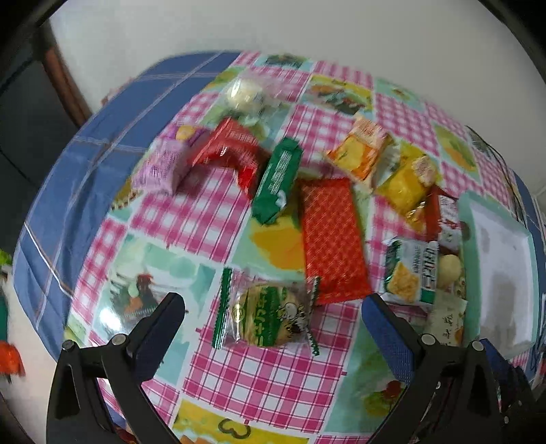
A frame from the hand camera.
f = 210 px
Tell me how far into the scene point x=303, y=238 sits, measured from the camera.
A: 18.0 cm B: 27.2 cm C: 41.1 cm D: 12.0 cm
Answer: A
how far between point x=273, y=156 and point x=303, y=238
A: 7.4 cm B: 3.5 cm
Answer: A
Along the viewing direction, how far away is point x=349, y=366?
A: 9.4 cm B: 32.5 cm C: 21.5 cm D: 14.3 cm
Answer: D
